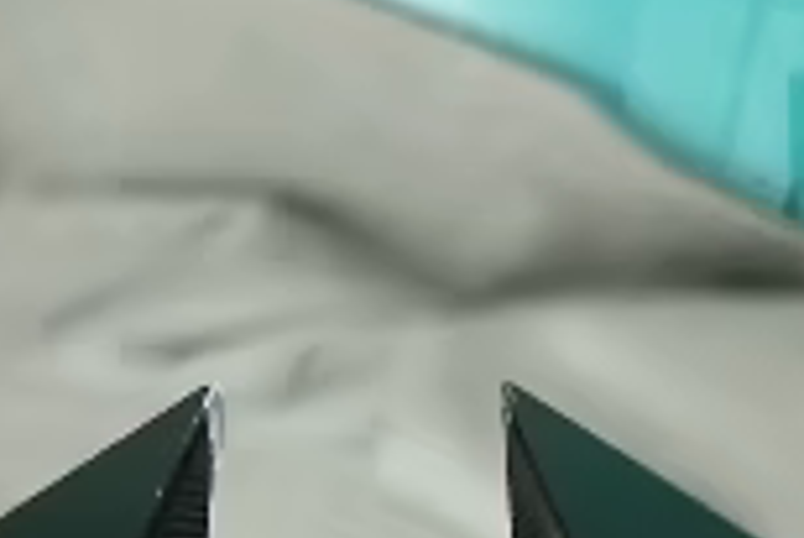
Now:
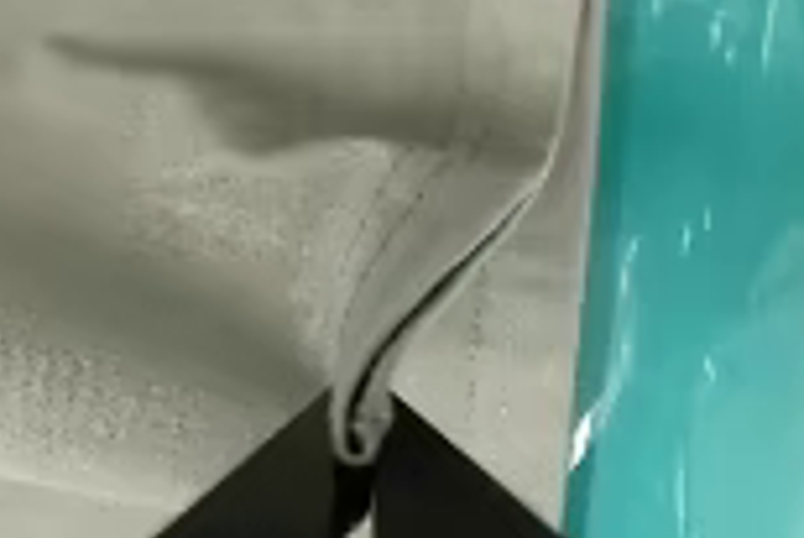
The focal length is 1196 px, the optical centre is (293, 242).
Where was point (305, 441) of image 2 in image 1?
on the gripper
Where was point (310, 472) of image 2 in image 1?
on the gripper
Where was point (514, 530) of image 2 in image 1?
on the gripper
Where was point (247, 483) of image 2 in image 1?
on the gripper
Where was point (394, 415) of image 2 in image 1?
on the gripper
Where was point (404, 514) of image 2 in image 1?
on the gripper
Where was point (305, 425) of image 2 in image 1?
on the gripper
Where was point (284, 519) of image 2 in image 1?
on the gripper
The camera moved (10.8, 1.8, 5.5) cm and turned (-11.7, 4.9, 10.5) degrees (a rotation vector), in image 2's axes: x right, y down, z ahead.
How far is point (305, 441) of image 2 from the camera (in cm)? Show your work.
In image 1: it moves with the camera, so can't triangulate
Depth by eye ≈ 14.5 cm
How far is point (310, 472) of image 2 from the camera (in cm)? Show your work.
In image 1: it moves with the camera, so can't triangulate
Depth by eye ≈ 13.6 cm
